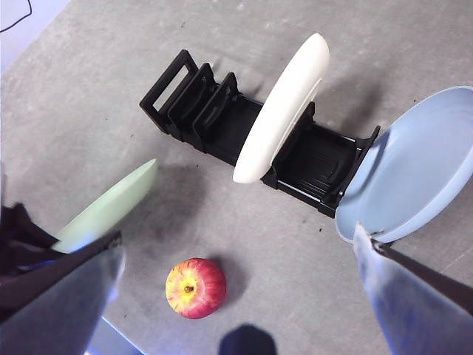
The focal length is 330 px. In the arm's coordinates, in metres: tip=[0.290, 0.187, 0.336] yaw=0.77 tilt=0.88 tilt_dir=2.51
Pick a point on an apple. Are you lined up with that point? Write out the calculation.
Apple: pixel (196, 285)
Going straight down, the gripper lands at: (291, 318)
Error right in the picture ≈ -0.107 m
Error up in the picture ≈ 0.032 m
Picture right, in the arm's axes = (cos(yaw), sin(yaw)) = (cos(0.77), sin(0.77)) = (0.718, 0.696)
Picture up, in the arm's axes = (-sin(yaw), cos(yaw)) = (-0.696, 0.718)
Move = error right × picture right + error up × picture up = -0.107 × (0.718, 0.696) + 0.032 × (-0.696, 0.718) = (-0.099, -0.051) m
Target = tip + move = (0.290, 0.187) + (-0.099, -0.051) = (0.191, 0.136) m
Distance to move = √((-0.099)² + (-0.051)²) = 0.111 m
Lined up (within 0.02 m)? 0.111 ≥ 0.02, so no
